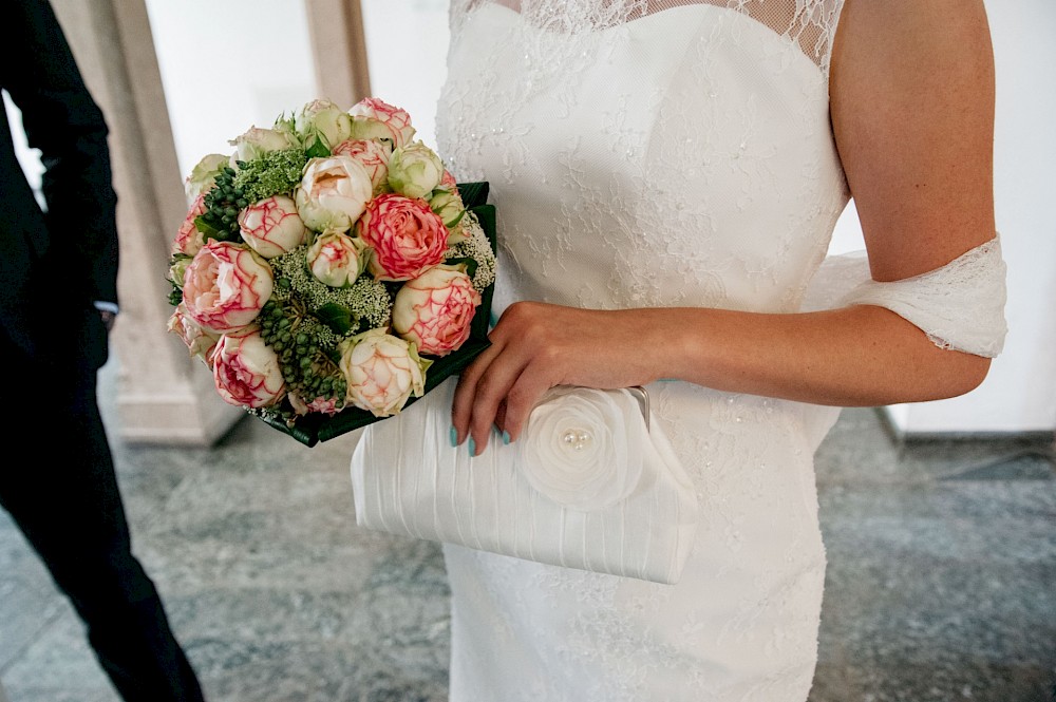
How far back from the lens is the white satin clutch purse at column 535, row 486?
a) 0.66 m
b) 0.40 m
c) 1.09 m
a
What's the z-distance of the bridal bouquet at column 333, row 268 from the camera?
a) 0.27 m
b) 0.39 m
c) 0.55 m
c
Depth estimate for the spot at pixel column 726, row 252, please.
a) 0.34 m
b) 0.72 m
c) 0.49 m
b
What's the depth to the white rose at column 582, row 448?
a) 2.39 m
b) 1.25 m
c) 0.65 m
c
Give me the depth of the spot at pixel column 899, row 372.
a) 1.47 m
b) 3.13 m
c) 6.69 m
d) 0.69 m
d
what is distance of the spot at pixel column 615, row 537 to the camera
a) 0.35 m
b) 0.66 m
b
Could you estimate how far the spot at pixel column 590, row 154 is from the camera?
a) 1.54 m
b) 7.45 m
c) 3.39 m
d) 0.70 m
d
